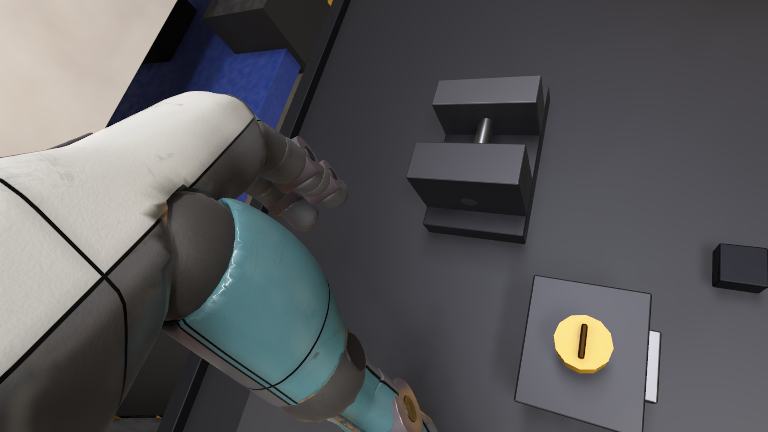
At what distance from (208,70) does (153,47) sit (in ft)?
1.383

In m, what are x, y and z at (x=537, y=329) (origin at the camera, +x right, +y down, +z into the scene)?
(0.144, 0.107, 0.386)

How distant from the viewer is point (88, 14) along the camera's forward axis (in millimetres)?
1438

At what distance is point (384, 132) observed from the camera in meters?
0.677

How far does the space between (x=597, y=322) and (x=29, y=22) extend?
1.757 m

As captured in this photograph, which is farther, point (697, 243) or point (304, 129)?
point (304, 129)

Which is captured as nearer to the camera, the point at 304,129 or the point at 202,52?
the point at 304,129

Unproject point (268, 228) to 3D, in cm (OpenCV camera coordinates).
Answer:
(-2.9, 0.3, 10.2)

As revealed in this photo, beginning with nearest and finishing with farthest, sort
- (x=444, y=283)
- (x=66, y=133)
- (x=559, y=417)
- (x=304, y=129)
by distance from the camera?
1. (x=559, y=417)
2. (x=444, y=283)
3. (x=304, y=129)
4. (x=66, y=133)

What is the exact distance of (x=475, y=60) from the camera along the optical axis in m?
0.663

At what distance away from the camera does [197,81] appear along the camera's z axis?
2.238 metres

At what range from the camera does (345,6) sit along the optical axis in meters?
0.843

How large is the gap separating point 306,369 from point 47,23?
1765mm

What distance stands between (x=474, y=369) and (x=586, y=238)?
0.668 ft

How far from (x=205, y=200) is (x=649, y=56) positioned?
2.092 feet

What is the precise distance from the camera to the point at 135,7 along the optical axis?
1575 mm

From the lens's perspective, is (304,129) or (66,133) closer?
(304,129)

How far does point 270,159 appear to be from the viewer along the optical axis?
171mm

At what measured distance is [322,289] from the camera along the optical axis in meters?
0.112

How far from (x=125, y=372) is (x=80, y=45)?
70.75 inches

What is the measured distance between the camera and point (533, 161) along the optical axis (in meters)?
0.521

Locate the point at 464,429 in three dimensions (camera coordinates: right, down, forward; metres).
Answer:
(0.090, 0.238, 0.457)

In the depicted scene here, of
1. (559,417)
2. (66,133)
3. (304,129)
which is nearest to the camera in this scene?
(559,417)
